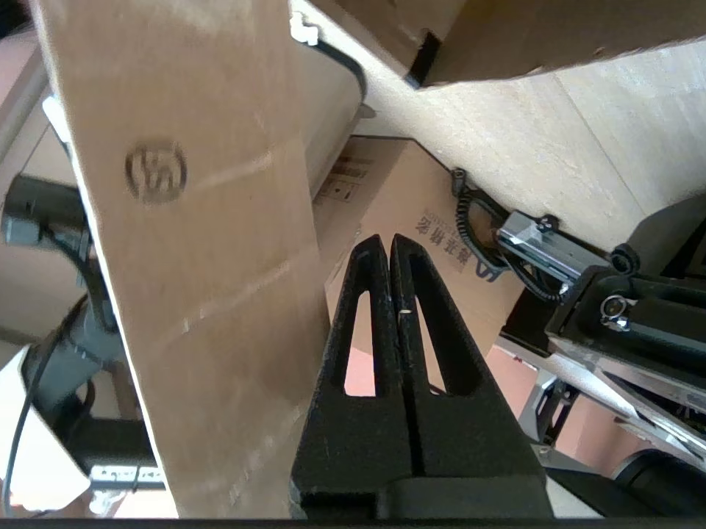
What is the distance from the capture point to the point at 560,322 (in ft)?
1.353

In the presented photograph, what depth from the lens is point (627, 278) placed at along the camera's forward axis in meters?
0.401

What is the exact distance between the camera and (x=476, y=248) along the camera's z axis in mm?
944

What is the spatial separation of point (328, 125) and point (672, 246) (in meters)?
0.528

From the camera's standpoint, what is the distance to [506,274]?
1.002 m

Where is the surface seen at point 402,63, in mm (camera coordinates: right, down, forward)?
(43, -175, 413)

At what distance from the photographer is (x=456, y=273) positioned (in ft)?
3.122

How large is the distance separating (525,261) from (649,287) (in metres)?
0.580

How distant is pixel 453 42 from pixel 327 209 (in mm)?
561

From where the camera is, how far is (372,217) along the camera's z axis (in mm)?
898

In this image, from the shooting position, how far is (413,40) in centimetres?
42.0

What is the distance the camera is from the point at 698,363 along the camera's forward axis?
12.90 inches

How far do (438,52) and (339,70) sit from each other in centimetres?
37.1

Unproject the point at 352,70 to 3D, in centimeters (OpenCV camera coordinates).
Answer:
(-0.1, -31.7, 77.2)

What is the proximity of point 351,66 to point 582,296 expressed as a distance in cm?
53.9

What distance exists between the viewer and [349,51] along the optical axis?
2.427 feet

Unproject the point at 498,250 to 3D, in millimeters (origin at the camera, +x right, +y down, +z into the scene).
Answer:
(296, -28, 974)
